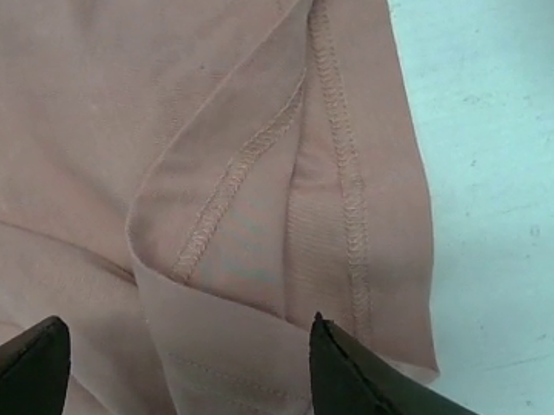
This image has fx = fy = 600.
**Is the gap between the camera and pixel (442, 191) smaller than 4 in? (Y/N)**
N

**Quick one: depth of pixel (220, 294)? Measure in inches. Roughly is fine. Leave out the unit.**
7

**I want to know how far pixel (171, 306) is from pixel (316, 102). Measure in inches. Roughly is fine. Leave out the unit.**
3

